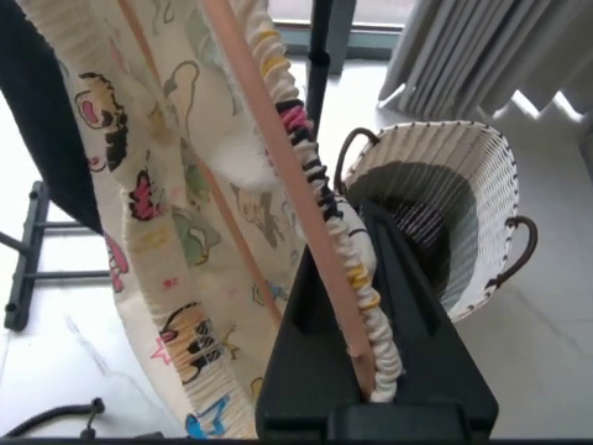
What distance separates the spot at pixel (441,165) from the camera?
[a] 923 millimetres
[b] 456 millimetres
[c] 1869 millimetres
[d] 225 millimetres
Answer: a
how far away is the spot at pixel (341,131) from the camera in this shot
[a] 2442 millimetres
[b] 678 millimetres
[c] 1287 millimetres
Answer: c
which one is more distant the spot at pixel (371,178) or the spot at pixel (414,80)
[a] the spot at pixel (414,80)
[b] the spot at pixel (371,178)
Answer: a
I'd like the distance from the camera to the spot at pixel (562,38).
[a] 299 millimetres
[b] 157 millimetres
[c] 1086 millimetres
[d] 569 millimetres
Answer: c
What is the depth value of the spot at pixel (431,233)?
[a] 618 millimetres
[b] 1096 millimetres
Answer: b
Depth reading at the spot at pixel (376,100)?
[a] 1335 millimetres
[b] 3261 millimetres
[c] 2087 millimetres
Answer: a
